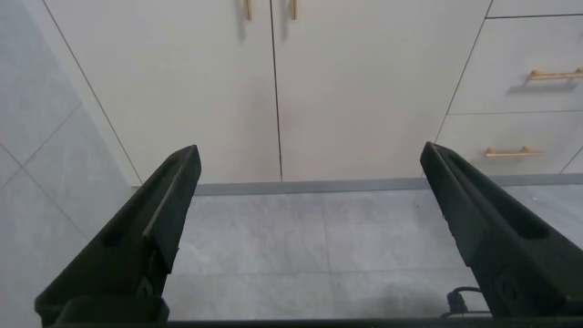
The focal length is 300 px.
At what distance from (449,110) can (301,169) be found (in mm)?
397

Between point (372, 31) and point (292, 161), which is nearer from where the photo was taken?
point (372, 31)

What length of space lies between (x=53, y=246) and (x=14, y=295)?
0.100 metres

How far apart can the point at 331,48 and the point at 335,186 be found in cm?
49.2

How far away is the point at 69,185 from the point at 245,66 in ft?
1.457

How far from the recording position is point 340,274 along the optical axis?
0.789 m

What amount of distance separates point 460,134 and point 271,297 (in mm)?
638

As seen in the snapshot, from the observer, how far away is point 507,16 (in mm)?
544

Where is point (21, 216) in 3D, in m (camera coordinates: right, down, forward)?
(-0.459, 0.087, 0.505)

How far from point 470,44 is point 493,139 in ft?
1.031

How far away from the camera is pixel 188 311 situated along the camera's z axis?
0.735 m

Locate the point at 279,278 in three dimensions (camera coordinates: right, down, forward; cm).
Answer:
(-2.7, 29.8, 78.8)

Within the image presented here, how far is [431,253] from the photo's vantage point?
32.16 inches

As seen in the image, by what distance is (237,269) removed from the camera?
2.655ft

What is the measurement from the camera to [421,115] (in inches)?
27.83

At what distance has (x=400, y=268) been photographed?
0.795m

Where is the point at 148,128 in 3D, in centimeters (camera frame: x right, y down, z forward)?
(-34.0, -9.0, 71.4)

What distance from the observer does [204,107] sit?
0.673 metres

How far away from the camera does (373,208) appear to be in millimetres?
930

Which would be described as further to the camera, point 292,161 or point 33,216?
point 292,161

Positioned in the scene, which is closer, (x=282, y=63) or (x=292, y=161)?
(x=282, y=63)
